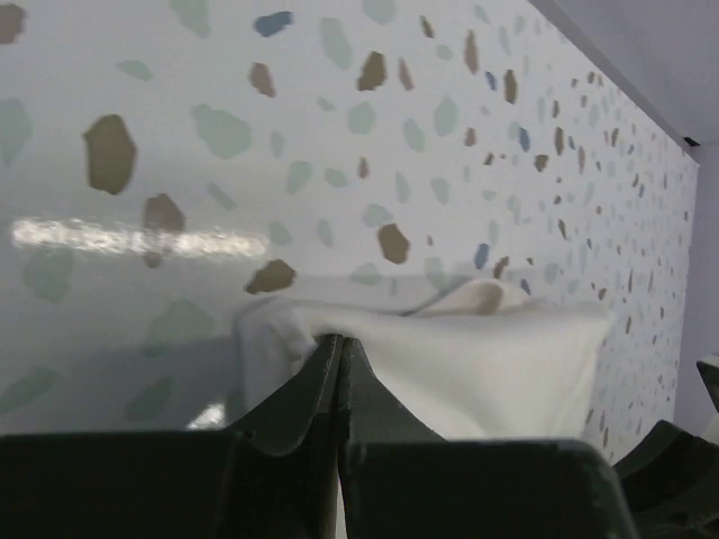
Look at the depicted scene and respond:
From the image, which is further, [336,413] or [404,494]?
[336,413]

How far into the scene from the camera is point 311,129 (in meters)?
0.157

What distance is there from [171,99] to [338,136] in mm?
62

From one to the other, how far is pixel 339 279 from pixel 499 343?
8.0 cm

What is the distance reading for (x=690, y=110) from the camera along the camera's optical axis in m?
0.492

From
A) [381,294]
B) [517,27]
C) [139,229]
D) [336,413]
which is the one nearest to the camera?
[336,413]

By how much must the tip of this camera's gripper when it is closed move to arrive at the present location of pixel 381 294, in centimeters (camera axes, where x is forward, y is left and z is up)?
(4.0, -1.4, 1.5)

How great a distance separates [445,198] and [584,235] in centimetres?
18.1

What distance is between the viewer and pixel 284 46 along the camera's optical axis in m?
0.147

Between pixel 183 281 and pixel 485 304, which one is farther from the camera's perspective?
pixel 485 304

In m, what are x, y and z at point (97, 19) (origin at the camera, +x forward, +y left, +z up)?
(0.110, 0.068, 0.064)

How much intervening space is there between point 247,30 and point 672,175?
545 millimetres

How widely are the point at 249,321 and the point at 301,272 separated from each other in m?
0.026

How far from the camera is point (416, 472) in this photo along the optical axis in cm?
3.2

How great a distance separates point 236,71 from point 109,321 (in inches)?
3.28

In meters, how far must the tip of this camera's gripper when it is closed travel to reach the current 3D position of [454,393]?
0.065

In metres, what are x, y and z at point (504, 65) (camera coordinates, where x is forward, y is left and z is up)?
(0.242, -0.077, 0.116)

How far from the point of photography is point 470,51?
0.219 m

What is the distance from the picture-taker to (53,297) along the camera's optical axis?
10.8 cm

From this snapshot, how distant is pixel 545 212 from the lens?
289mm

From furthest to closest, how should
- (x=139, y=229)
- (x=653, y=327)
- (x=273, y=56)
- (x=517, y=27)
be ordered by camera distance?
1. (x=653, y=327)
2. (x=517, y=27)
3. (x=273, y=56)
4. (x=139, y=229)

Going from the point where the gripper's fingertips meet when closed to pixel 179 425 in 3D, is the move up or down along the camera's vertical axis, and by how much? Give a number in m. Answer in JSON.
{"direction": "down", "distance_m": 0.022}

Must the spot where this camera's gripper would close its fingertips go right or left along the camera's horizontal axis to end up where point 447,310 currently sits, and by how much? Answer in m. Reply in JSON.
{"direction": "right", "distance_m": 0.048}

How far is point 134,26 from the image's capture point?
4.54 inches

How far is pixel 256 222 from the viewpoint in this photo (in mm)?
145

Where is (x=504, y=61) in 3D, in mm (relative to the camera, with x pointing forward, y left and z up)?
(242, -77, 118)

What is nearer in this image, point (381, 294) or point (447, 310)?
point (381, 294)
